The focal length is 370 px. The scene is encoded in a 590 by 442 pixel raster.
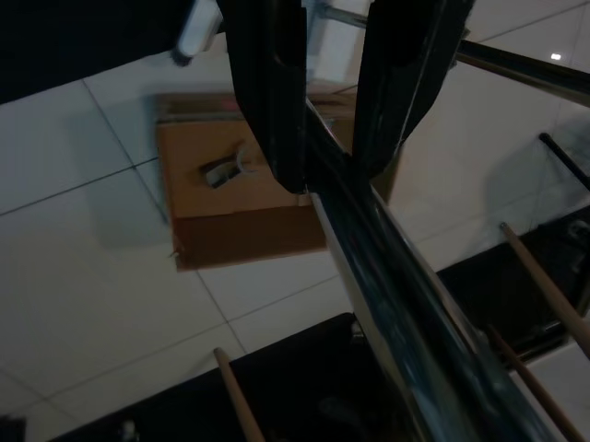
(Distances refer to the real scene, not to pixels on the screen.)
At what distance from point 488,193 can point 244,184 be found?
71.5cm

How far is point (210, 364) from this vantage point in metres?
1.05

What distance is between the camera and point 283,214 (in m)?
0.79

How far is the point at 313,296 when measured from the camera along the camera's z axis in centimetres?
104.1

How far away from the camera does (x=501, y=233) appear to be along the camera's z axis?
1169 millimetres

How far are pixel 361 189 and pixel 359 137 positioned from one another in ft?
0.04

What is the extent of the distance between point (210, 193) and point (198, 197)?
0.03 m

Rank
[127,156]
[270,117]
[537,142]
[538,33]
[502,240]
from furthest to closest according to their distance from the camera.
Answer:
[502,240]
[537,142]
[538,33]
[127,156]
[270,117]

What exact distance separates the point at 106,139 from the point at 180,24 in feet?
0.76

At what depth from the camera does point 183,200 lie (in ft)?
2.37

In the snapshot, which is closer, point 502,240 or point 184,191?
point 184,191

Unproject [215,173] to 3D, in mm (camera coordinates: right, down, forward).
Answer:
(-152, -99, 686)

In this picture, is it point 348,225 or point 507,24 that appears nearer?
point 348,225

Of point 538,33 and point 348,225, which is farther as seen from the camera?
point 538,33

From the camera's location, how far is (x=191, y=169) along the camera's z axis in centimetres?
69.0

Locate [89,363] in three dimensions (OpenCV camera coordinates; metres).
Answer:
(-0.510, 0.340, 0.893)

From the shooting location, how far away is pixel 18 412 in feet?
2.98

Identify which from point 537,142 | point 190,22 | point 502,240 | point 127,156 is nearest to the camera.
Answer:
point 190,22

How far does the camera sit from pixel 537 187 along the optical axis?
1094mm

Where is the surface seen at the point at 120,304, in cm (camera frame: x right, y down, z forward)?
(-40.2, 17.9, 82.9)

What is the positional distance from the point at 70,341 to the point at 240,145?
2.006 ft

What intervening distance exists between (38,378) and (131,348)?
21.8cm

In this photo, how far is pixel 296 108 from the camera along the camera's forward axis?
0.07 metres
